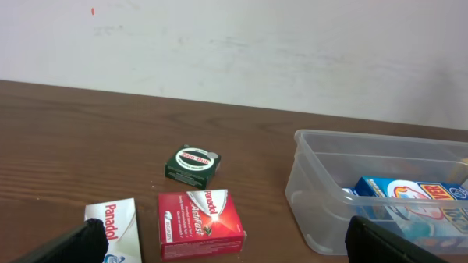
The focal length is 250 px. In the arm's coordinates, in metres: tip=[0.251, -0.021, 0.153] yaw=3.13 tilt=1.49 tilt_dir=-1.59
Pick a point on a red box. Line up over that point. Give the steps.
Red box: at (201, 231)
Going straight down, the gripper lands: below the image
Gap right in the image: about 0.003 m
Gap up in the image: about 0.112 m
Image right, in the arm's axes = (cos(yaw), sin(yaw)) = (cos(3.13), sin(3.13)) = (-1.000, 0.012)
Image up, in the arm's axes = (-sin(yaw), cos(yaw)) = (-0.012, -1.000)
Move = gap right * image right + gap up * image up = 0.003 * (-1.000, 0.012) + 0.112 * (-0.012, -1.000) = (-0.004, -0.112) m
Target = tip + move = (0.251, -0.021) + (-0.004, -0.112) = (0.247, -0.133) m
Distance to move = sqrt((-0.004)^2 + (-0.112)^2) = 0.112 m
Lined up to begin with (within 0.02 m)? 0.112 >= 0.02, so no
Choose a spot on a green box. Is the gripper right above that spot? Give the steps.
Green box: at (191, 166)
Going straight down, the gripper lands: below the image
Gap right in the image: about -0.020 m
Gap up in the image: about 0.225 m
Image right, in the arm's axes = (cos(yaw), sin(yaw)) = (cos(3.13), sin(3.13)) = (-1.000, 0.012)
Image up, in the arm's axes = (-sin(yaw), cos(yaw)) = (-0.012, -1.000)
Move = gap right * image right + gap up * image up = -0.020 * (-1.000, 0.012) + 0.225 * (-0.012, -1.000) = (0.017, -0.225) m
Target = tip + move = (0.251, -0.021) + (0.017, -0.225) = (0.268, -0.246) m
Distance to move = sqrt(0.017^2 + (-0.225)^2) = 0.226 m
Lined up (within 0.02 m)? 0.226 >= 0.02, so no
